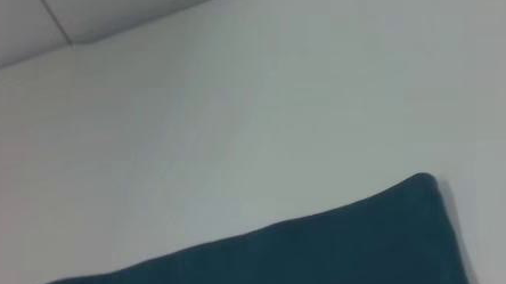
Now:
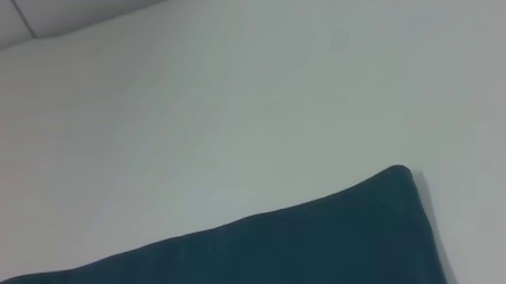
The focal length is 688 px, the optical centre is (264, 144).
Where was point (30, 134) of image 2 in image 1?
[66, 140]
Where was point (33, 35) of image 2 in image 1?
[68, 42]
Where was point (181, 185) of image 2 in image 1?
[212, 191]
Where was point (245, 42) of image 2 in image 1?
[272, 47]
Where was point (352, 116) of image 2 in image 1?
[378, 122]
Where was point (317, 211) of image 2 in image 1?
[343, 217]
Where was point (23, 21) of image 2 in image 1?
[57, 28]
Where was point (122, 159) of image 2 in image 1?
[155, 165]
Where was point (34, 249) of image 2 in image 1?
[73, 253]
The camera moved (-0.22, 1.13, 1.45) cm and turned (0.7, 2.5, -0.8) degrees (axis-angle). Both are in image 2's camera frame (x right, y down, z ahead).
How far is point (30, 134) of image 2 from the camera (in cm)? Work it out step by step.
Same point in image 1: (66, 140)
Lens distortion: small
Corrected for the turn = (66, 140) rotated by (-0.7, -2.5, 0.8) degrees = (33, 145)
Parallax in y = 145 - 134 = 11 px
Pixels from centre = 145 - 144 = 1 px
Depth = (focal length × move down - pixels from centre × move ahead) / parallax = (688 × 1.13 - 1 × 1.45) / 11 = (777.44 - 1.45) / 11 = 775.99 / 11 = 70.5 cm
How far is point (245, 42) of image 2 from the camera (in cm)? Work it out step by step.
Same point in image 1: (272, 47)
Lens distortion: small
Corrected for the turn = (272, 47) rotated by (-0.7, -2.5, 0.8) degrees = (243, 55)
Parallax in y = 55 - 42 = 13 px
Pixels from centre = 55 - 144 = -89 px
Depth = (focal length × move down - pixels from centre × move ahead) / parallax = (688 × 1.13 - (-89) × 1.45) / 13 = (777.44 - (-129.05)) / 13 = 906.49 / 13 = 69.7 cm
